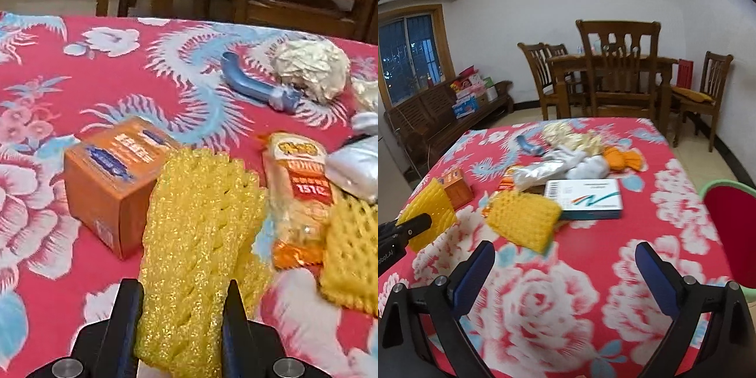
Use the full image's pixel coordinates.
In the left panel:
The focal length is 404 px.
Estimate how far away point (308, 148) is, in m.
0.246
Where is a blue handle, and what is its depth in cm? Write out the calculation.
Pixel: (257, 87)
Opposite edges: (220, 63), (296, 109)
Size in the image = sqrt((296 - 220)**2 + (109 - 63)**2) = 89 px
Real size ~ 7.3 cm
Depth = focal length * real size / size in the image = 404 * 7.3 / 89 = 33.1 cm
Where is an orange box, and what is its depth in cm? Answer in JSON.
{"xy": [114, 185], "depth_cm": 17.5}
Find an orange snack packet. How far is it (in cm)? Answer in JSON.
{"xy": [299, 192], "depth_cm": 21.5}
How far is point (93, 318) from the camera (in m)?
0.174
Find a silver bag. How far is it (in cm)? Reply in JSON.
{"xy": [368, 166], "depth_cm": 20.4}
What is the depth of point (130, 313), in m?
0.095
